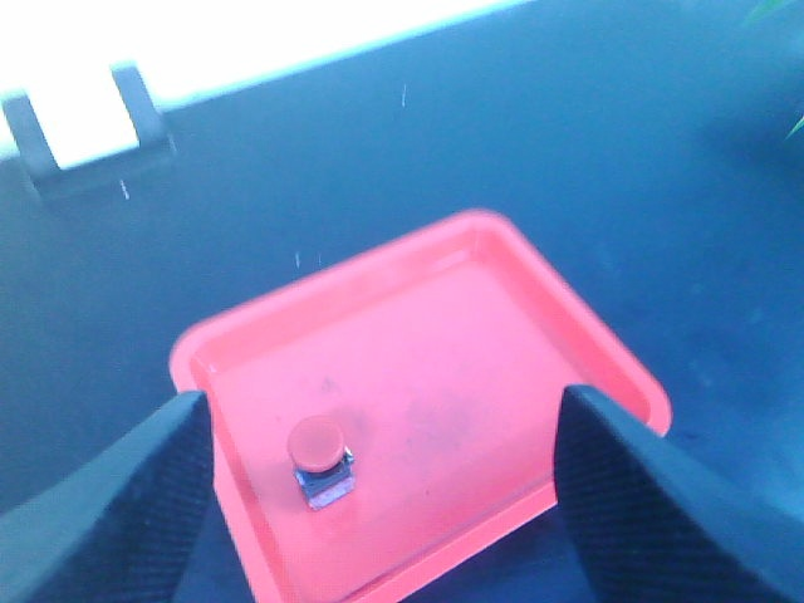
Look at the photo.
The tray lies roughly 43 cm from the fingertips.
